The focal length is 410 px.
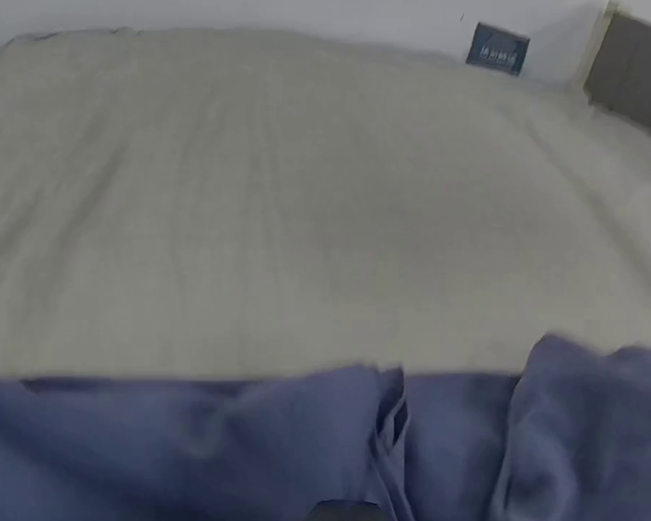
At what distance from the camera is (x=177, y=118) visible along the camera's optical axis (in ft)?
1.211

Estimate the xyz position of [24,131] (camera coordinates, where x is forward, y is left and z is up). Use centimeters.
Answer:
(32.9, 29.4, 13.7)

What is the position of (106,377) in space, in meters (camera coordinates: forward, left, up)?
(0.162, 0.098, -0.048)

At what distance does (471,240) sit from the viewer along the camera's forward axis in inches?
11.35

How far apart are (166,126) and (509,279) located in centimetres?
31.5

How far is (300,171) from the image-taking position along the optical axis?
31.9 cm

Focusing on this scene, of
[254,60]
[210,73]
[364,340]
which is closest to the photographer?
[364,340]

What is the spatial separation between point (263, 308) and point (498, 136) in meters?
0.408

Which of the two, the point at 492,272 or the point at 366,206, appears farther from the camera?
the point at 366,206

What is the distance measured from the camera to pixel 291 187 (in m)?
0.299

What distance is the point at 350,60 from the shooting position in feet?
2.187

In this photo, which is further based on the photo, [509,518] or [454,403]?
[454,403]

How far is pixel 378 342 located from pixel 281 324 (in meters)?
0.050

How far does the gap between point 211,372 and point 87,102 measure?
1.231 feet

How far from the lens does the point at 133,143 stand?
0.321 metres

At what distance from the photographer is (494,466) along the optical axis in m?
0.141

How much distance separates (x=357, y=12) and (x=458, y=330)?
0.990 m

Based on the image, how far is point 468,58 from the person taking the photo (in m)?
1.042

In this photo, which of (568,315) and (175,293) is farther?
(568,315)

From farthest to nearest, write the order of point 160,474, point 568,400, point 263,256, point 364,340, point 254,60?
point 254,60
point 263,256
point 364,340
point 568,400
point 160,474

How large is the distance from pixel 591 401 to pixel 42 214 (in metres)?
0.336

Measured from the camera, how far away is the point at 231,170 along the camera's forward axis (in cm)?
30.3

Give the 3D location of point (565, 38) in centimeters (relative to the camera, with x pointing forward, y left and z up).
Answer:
(100.2, -69.8, 70.2)
